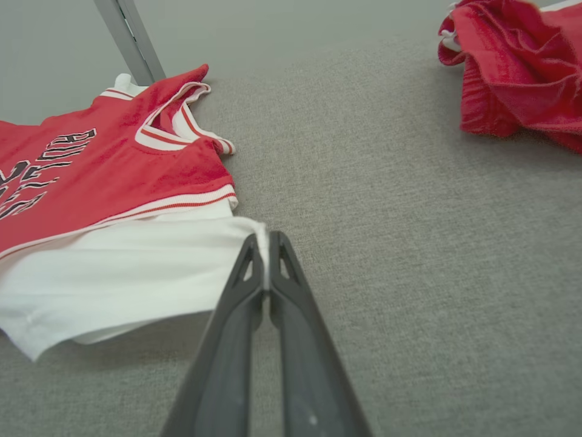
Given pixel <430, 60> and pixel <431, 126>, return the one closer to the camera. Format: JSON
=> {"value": "pixel <431, 126>"}
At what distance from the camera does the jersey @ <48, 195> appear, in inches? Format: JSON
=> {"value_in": 8.0}
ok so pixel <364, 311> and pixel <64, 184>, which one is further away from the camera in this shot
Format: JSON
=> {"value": "pixel <64, 184>"}
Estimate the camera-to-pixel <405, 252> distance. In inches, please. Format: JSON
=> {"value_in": 6.2}
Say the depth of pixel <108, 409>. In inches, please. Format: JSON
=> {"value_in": 5.0}
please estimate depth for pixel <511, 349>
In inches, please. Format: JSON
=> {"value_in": 4.9}
